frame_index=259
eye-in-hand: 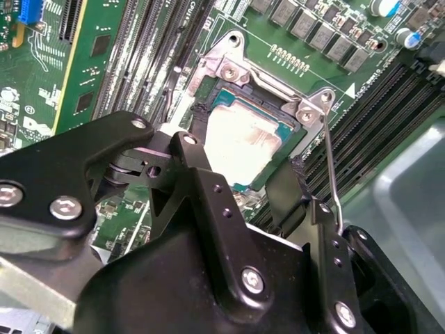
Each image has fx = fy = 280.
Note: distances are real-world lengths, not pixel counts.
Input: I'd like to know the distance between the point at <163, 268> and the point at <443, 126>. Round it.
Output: 7 inches
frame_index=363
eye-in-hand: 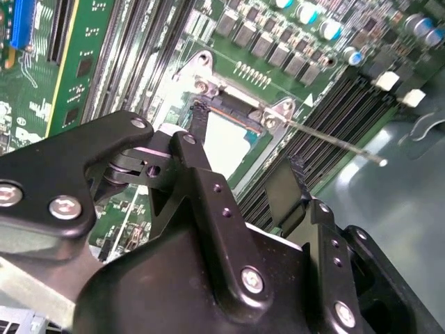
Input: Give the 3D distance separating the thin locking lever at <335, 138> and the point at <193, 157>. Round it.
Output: 4 inches
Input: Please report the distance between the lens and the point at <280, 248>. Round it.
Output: 3 inches
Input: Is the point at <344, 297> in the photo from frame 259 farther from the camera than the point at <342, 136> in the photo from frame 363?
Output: No
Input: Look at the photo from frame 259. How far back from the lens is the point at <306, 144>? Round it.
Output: 6 inches
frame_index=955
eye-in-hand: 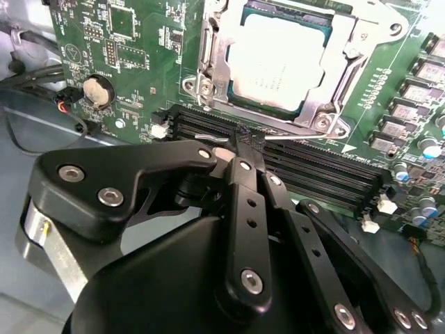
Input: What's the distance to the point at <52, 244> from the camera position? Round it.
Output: 3 inches
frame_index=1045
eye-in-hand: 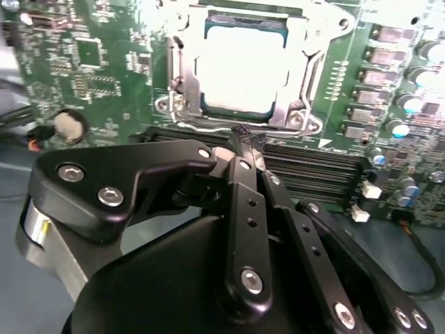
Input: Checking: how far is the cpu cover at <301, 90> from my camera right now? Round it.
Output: 6 inches
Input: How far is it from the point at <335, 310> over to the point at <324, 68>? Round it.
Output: 5 inches
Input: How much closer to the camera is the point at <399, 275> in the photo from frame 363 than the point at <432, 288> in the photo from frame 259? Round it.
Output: 1 inch
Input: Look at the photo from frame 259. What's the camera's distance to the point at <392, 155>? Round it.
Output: 6 inches
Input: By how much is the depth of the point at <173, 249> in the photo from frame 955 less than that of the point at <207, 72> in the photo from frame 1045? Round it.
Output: 3 inches
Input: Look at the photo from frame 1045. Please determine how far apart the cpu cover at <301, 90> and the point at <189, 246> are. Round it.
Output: 4 inches
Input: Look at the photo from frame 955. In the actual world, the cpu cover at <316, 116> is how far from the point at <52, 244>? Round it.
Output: 5 inches
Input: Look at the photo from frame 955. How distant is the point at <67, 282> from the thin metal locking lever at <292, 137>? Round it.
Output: 5 inches
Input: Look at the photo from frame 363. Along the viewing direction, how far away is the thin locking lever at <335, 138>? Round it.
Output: 7 inches
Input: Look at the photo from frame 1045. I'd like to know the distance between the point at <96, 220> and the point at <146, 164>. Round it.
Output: 1 inch
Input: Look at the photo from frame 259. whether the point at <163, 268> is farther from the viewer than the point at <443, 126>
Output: No
